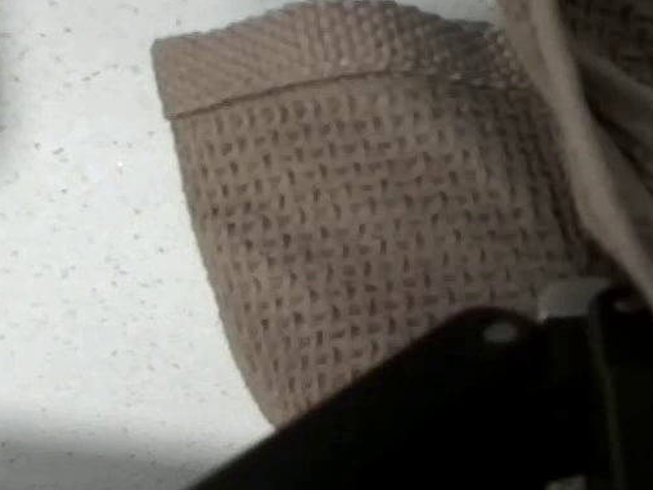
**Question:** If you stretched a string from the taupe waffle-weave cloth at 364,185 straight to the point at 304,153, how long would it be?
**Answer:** The estimated distance from the point at 304,153 to the taupe waffle-weave cloth at 364,185 is 12 mm.

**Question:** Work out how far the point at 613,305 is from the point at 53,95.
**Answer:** The real-world distance between the point at 613,305 and the point at 53,95 is approximately 250 mm.

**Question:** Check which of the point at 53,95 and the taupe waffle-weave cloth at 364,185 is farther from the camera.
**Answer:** Ranking the point at 53,95 and the taupe waffle-weave cloth at 364,185 by depth, the farther comes out as the point at 53,95.

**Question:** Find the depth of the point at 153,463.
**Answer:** From the viewpoint of this photo, the point at 153,463 is 491 mm away.

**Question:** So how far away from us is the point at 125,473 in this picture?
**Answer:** The point at 125,473 lies at roughly 500 mm from the camera.

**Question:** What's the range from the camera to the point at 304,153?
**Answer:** The point at 304,153 is at a depth of 162 mm.

